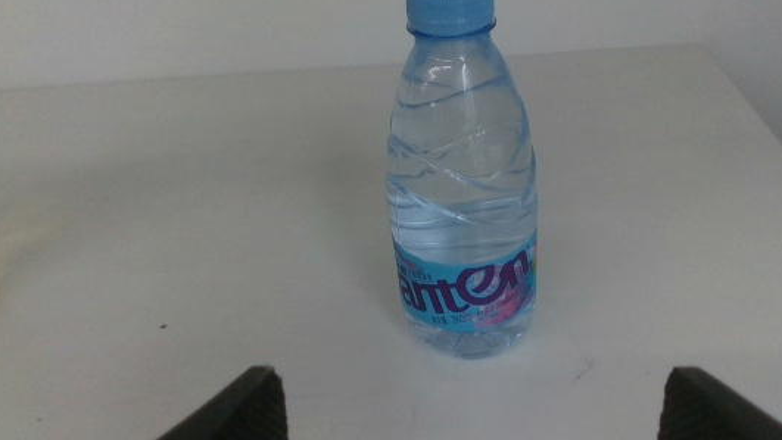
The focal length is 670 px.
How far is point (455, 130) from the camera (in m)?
0.25
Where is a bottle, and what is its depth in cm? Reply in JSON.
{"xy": [460, 174], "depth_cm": 25.9}
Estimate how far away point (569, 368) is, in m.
0.31
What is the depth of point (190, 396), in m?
0.32
